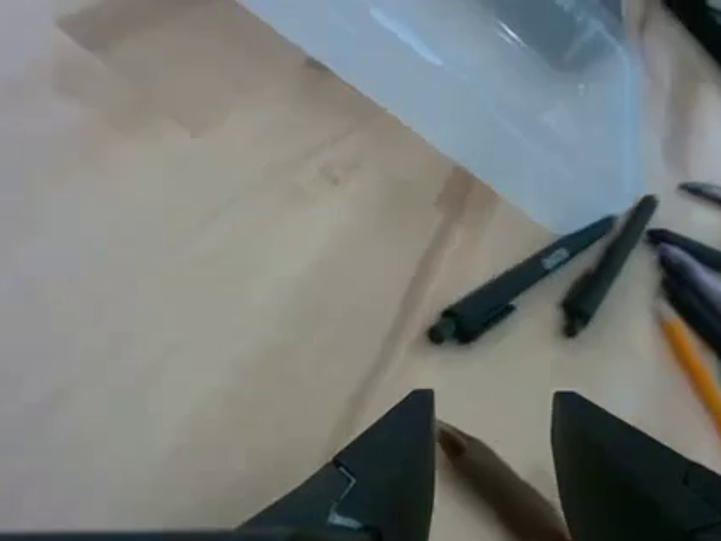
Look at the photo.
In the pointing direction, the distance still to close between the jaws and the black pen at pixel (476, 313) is 7 cm.
